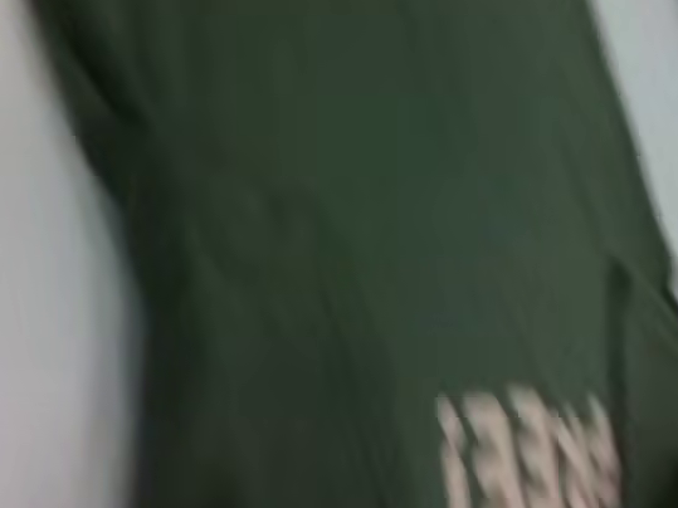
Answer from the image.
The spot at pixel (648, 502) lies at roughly 46 cm from the camera.
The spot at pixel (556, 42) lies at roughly 53 cm from the camera.
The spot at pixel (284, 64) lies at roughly 28 cm from the camera.
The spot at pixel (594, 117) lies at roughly 55 cm from the camera.
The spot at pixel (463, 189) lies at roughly 37 cm from the camera.
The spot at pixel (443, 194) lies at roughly 35 cm from the camera.
